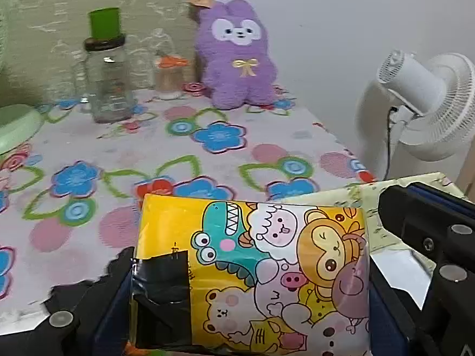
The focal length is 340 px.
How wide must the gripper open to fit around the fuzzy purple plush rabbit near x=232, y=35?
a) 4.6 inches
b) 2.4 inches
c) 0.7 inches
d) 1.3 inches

a) 4.6 inches

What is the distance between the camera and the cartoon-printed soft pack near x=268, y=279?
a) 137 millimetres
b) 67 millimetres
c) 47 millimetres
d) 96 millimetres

d) 96 millimetres

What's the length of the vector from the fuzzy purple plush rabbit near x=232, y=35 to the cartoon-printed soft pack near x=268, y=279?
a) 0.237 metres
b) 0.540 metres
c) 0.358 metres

b) 0.540 metres

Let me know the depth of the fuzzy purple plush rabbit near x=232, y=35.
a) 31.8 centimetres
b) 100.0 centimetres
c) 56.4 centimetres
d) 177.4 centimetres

c) 56.4 centimetres

